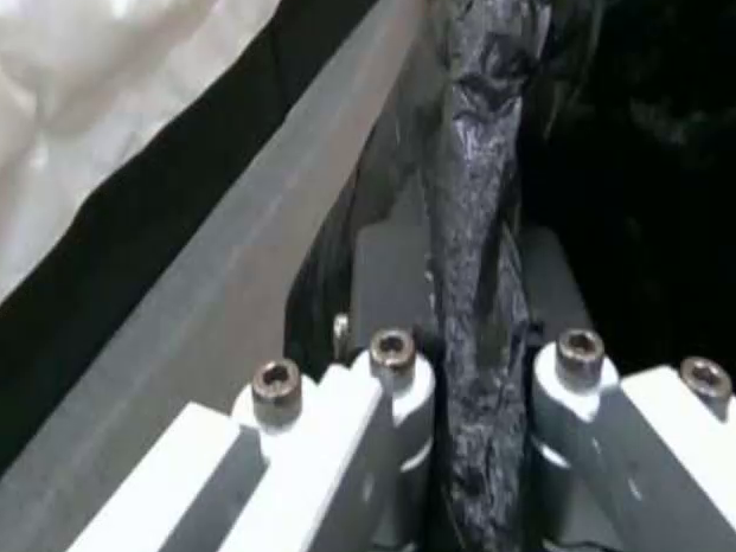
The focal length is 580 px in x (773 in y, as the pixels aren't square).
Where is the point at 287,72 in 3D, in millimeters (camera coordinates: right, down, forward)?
(-77, -146, 543)

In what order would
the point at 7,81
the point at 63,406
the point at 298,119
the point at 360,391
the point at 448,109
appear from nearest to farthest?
the point at 360,391
the point at 448,109
the point at 7,81
the point at 63,406
the point at 298,119

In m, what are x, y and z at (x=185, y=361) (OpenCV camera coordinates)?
(-0.130, 0.045, 0.422)

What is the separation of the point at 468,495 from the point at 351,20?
0.604 m

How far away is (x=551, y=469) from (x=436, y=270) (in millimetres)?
32

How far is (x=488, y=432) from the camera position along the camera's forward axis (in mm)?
94

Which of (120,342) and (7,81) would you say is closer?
(7,81)

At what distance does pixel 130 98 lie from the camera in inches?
12.77

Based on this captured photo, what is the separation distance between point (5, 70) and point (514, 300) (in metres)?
0.247

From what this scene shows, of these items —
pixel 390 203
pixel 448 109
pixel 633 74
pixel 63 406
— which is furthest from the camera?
pixel 63 406

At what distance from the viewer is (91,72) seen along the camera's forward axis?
0.958 feet

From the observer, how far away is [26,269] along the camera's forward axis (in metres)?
0.293

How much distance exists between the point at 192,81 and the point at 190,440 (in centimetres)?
31.0

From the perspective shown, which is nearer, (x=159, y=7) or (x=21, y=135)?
(x=21, y=135)

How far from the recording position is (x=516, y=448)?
93 millimetres

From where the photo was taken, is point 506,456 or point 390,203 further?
point 390,203

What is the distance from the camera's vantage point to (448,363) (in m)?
0.097

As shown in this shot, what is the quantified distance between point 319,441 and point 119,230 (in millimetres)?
343

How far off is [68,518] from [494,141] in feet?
1.144

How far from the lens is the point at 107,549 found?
7.0 cm

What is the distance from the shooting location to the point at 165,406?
0.413 meters

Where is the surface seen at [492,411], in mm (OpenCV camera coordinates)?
(20, 16, 94)

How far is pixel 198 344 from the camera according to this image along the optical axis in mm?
432
